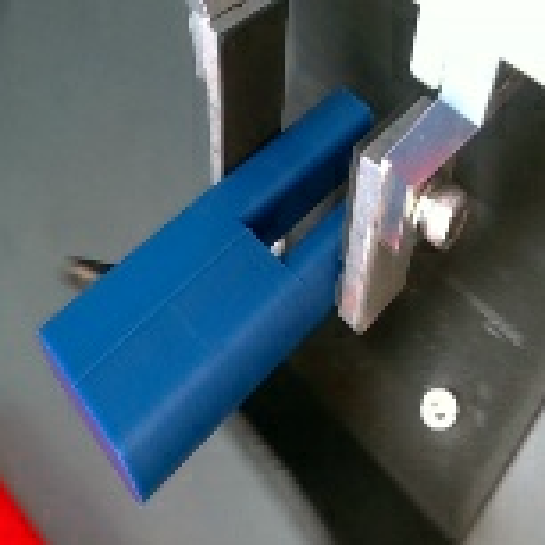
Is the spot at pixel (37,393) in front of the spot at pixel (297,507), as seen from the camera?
no
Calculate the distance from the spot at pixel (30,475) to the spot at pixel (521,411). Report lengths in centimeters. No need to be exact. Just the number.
25
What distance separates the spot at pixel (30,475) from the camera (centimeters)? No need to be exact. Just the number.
29
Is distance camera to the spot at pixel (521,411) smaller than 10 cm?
no
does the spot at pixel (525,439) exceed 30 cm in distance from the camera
no
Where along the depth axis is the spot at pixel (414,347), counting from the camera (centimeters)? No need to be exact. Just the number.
18
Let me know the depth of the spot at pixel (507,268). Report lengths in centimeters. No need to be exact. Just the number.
17
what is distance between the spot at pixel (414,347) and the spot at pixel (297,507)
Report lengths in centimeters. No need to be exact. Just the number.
6
